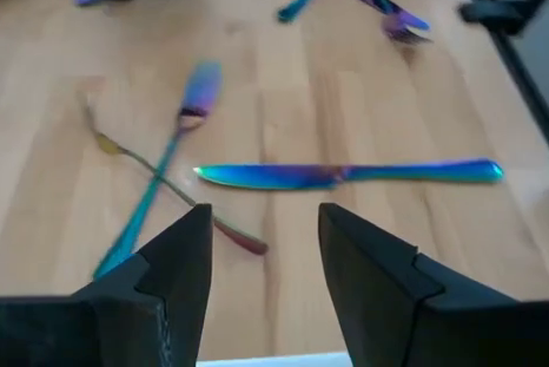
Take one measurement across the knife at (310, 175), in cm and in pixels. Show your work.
True span: about 22.6 cm
Edge pixels: (202, 178), (502, 172)
Apparent span = sqrt((502 - 202)^2 + (178 - 172)^2) = 300 px
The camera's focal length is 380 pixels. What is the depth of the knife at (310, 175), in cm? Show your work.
Distance from the camera = focal length * true span / apparent span = 380 * 22.6 / 300 = 28.6 cm
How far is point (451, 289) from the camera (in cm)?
6.2
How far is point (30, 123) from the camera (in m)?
0.32
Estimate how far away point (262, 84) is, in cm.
34.3
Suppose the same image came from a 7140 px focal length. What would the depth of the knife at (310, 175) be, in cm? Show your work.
Distance from the camera = focal length * true span / apparent span = 7140 * 22.6 / 300 = 537.9 cm
